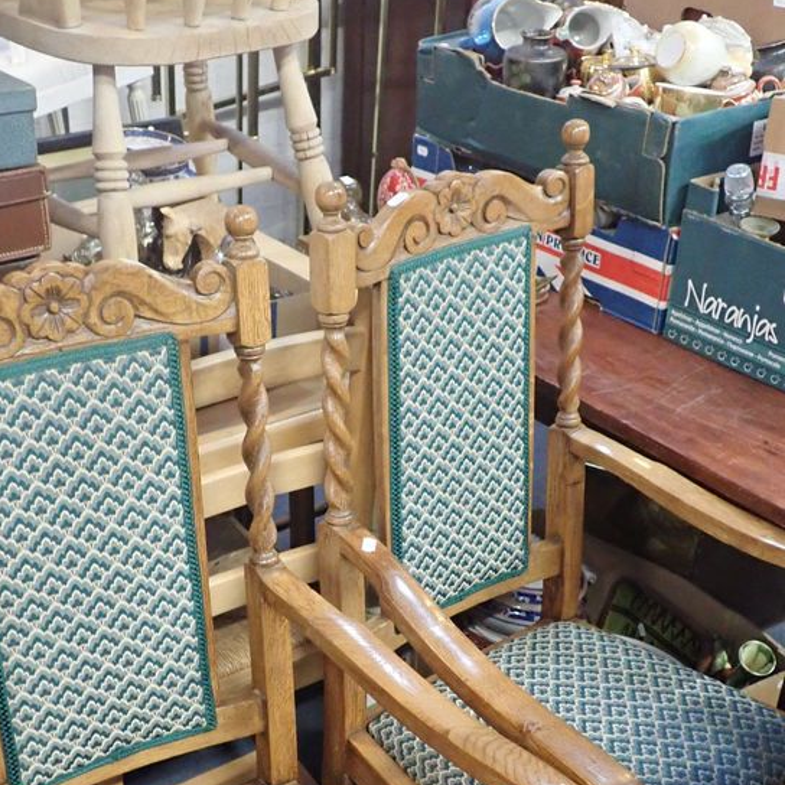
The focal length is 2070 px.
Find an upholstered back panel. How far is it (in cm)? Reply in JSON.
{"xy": [85, 556], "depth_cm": 212.5}
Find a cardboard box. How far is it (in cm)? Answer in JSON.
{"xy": [616, 133], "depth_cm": 272.9}
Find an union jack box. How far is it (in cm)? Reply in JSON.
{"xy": [606, 250], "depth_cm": 282.4}
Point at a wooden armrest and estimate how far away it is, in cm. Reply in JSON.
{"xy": [456, 732], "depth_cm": 203.9}
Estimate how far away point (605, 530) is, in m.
3.090
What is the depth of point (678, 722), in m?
2.348
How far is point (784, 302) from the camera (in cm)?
257.2
